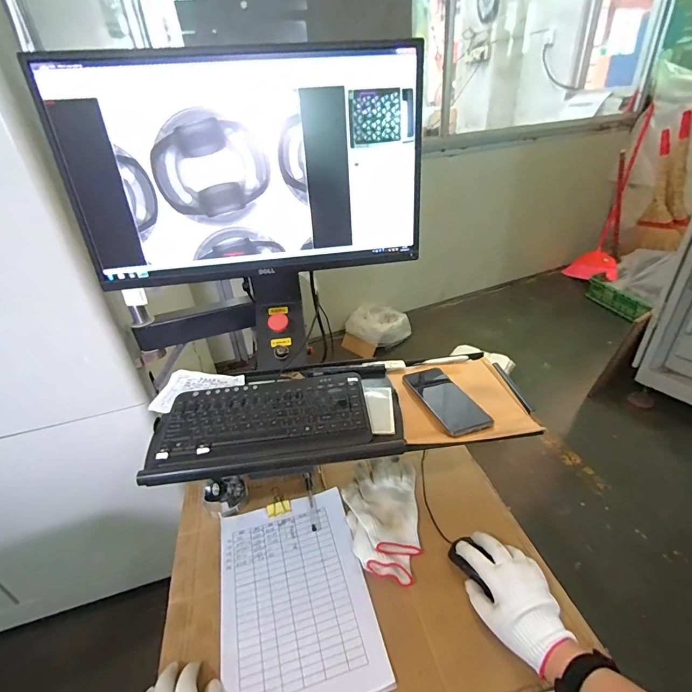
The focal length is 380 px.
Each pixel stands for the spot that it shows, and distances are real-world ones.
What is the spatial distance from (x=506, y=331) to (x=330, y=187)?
2.028 meters

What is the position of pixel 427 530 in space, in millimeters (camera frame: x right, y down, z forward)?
(135, 306, 635)

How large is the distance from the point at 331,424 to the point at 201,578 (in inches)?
12.62

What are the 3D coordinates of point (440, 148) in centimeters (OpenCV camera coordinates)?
(50.1, -105.2, 204.1)

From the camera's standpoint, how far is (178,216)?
24.24 inches

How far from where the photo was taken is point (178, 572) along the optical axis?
0.609 metres

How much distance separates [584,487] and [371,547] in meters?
1.137

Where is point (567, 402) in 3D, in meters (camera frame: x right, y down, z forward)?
(1.014, 0.260, 1.752)

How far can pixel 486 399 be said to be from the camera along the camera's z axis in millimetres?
635

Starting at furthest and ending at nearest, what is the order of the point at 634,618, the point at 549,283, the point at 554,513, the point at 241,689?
the point at 549,283 → the point at 554,513 → the point at 634,618 → the point at 241,689

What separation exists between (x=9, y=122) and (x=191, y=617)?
776mm

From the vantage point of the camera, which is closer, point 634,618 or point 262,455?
point 262,455

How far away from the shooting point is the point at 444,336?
2.398 meters

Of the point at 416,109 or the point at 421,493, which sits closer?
the point at 416,109

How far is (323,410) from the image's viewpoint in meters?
0.602

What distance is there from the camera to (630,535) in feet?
4.009

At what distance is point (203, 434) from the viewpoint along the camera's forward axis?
1.893ft

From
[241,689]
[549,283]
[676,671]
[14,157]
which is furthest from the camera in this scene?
[549,283]

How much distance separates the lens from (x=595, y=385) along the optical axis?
167.9 centimetres

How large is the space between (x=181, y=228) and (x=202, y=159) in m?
0.113

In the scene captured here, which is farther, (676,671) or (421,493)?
(676,671)

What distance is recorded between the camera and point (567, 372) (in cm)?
198.9

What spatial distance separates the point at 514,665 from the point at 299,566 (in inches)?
12.35
